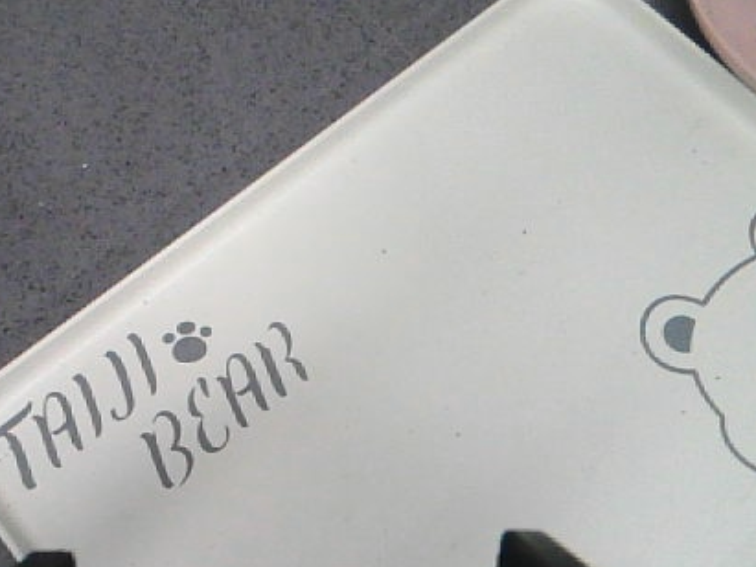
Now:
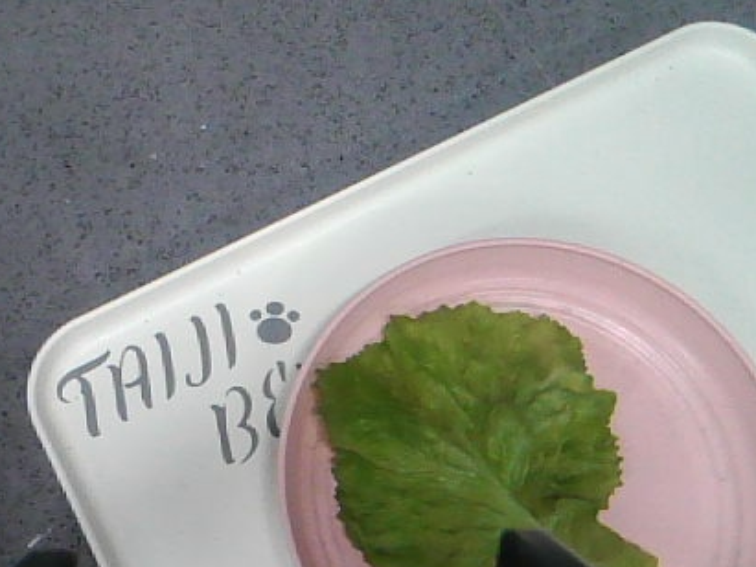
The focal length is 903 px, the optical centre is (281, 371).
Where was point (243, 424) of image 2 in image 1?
[176, 446]
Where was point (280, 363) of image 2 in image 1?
[201, 380]
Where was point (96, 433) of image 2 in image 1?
[32, 485]
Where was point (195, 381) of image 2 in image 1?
[121, 415]
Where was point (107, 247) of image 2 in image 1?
[11, 301]
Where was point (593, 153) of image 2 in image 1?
[464, 118]
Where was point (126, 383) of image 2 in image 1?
[53, 430]
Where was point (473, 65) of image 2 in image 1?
[335, 55]
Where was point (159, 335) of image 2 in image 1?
[77, 377]
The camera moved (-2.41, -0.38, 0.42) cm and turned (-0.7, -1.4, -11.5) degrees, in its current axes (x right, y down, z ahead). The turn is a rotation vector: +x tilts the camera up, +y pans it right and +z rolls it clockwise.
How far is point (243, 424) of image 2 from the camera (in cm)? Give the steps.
Match in image 1: (176, 446)
Lens distortion: small
Without the rotation = (176, 446) rotated by (0.7, 1.4, 11.5) degrees = (187, 415)
Disparity in x = 187 - 243 = -56 px
Pixels from centre = 187 - 281 = -94 px
Depth = (focal length * move right - pixels from centre * move ahead) / disparity = (903 * (-2.41) - (-94) * 0.42) / (-56) = (-2176.23 - (-39.48)) / (-56) = -2136.75 / (-56) = 38.2 cm
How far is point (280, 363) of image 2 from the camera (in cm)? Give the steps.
Match in image 1: (201, 380)
Lens distortion: small
Without the rotation = (201, 380) rotated by (0.7, 1.4, 11.5) degrees = (224, 355)
Disparity in x = 224 - 280 = -56 px
Pixels from centre = 224 - 281 = -57 px
Depth = (focal length * move right - pixels from centre * move ahead) / disparity = (903 * (-2.41) - (-57) * 0.42) / (-56) = (-2176.23 - (-23.94)) / (-56) = -2152.29 / (-56) = 38.4 cm
